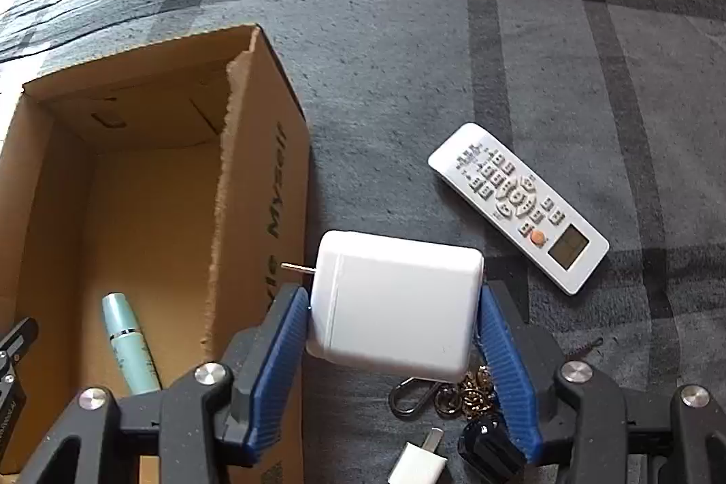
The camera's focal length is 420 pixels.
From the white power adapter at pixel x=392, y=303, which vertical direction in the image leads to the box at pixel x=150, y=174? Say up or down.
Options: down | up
up
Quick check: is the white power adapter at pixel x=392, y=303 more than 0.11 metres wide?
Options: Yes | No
No
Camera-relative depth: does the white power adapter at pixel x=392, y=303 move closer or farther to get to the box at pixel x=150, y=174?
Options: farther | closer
farther
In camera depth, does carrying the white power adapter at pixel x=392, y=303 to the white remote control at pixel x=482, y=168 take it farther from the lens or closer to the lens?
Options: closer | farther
farther
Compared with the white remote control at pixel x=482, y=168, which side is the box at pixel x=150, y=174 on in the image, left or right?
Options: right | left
left
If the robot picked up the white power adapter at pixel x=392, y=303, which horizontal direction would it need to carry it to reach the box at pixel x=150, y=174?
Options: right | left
left
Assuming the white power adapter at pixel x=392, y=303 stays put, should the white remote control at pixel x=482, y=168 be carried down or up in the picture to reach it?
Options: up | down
down
